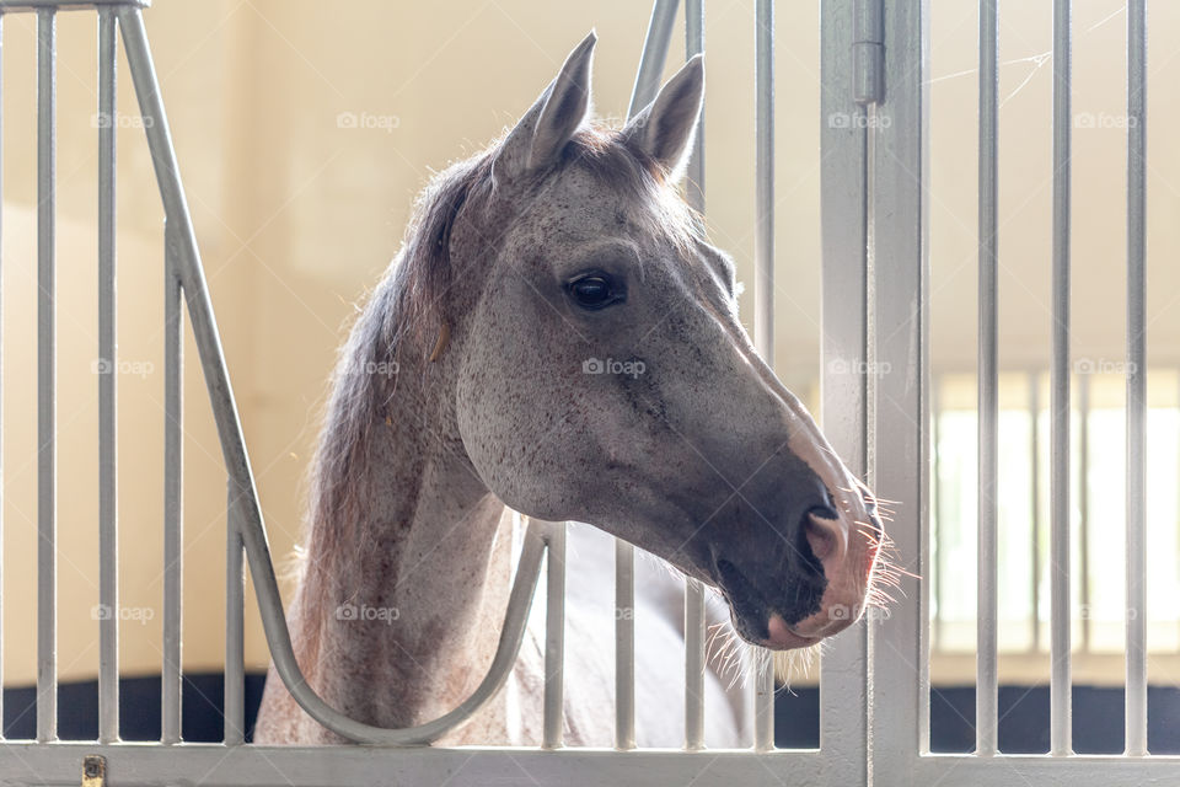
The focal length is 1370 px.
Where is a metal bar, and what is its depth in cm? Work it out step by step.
Location: (47, 389)
Edge pixels: (47, 10), (47, 738)
Size in the image = 738 - 10 = 728 px
Actual size: about 90.0 cm
Depth = focal length * actual size / size in the image = 1370 * 90.0 / 728 = 169.4 cm
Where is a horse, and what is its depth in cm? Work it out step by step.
Location: (559, 426)
Edge pixels: (441, 740), (697, 57)
Size in the image = sqrt((697 - 441)^2 + (740 - 57)^2) = 729 px
Actual size: about 82.9 cm
Depth = focal length * actual size / size in the image = 1370 * 82.9 / 729 = 155.8 cm
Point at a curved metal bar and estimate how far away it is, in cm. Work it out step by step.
Location: (241, 456)
Edge pixels: (124, 7), (425, 739)
Size in the image = sqrt((425 - 124)^2 + (739 - 7)^2) = 791 px
Actual size: about 96.7 cm
Depth = focal length * actual size / size in the image = 1370 * 96.7 / 791 = 167.5 cm
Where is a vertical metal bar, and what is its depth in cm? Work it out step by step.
Location: (108, 387)
Edge pixels: (103, 9), (108, 742)
Size in the image = sqrt((108 - 103)^2 + (742 - 9)^2) = 733 px
Actual size: about 89.7 cm
Depth = focal length * actual size / size in the image = 1370 * 89.7 / 733 = 167.7 cm
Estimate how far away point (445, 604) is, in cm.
164.2
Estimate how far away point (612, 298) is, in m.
1.51
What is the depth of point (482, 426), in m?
1.55
